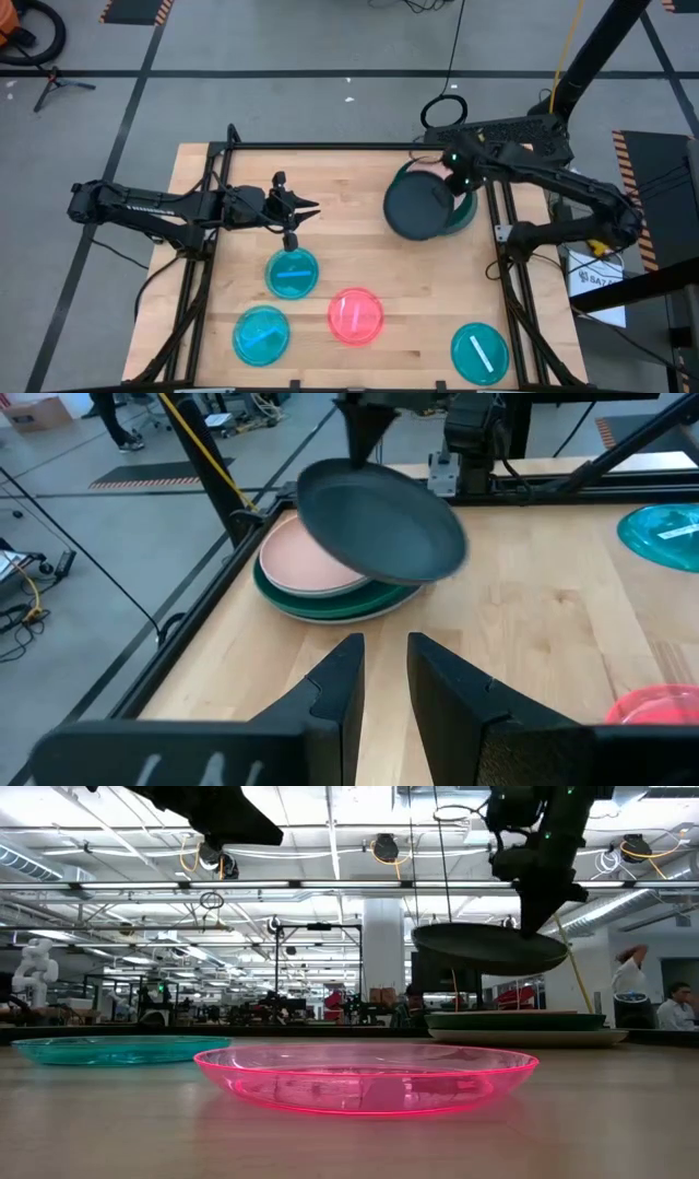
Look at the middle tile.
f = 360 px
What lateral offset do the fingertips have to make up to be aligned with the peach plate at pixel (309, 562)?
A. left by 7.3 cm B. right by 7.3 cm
A
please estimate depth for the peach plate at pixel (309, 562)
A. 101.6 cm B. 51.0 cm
B
